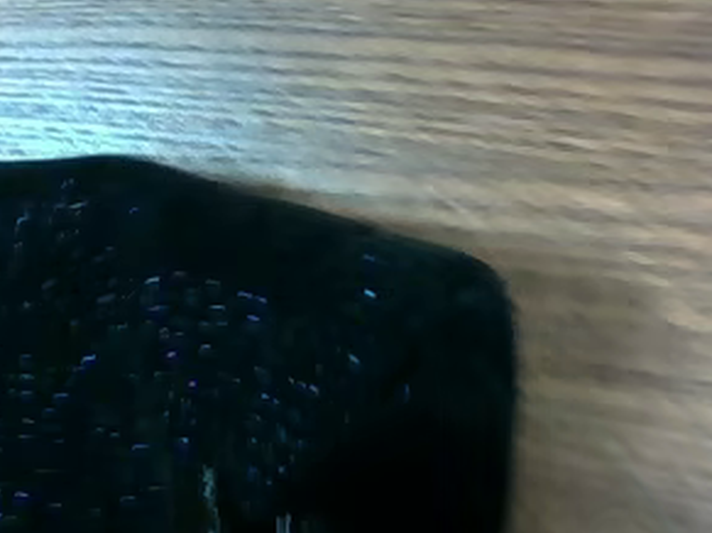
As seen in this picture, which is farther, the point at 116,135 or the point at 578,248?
the point at 116,135

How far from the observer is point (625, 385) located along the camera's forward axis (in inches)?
4.40

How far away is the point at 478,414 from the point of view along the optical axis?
0.379 feet

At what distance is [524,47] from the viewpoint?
119mm

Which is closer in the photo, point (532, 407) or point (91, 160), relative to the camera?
point (532, 407)

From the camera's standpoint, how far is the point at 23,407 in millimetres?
138

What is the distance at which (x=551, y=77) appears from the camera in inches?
4.62

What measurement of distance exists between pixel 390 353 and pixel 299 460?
0.071ft

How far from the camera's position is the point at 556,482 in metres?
0.114

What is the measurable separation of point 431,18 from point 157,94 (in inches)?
1.96

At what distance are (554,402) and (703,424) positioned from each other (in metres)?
0.018

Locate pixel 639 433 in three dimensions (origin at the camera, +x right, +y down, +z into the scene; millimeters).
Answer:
(37, 22, 111)

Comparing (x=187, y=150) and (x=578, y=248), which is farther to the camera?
(x=187, y=150)

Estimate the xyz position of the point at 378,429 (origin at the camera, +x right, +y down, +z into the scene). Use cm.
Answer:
(0.3, 2.4, 11.9)

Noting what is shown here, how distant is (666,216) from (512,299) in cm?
2.3

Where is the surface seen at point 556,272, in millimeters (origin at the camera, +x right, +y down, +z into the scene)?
(28, 1, 115)

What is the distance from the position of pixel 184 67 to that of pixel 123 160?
0.020 metres

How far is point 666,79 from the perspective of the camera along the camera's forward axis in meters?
0.113

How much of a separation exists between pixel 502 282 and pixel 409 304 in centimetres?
1.4

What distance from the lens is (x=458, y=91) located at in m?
0.121

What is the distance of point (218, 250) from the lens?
130 mm
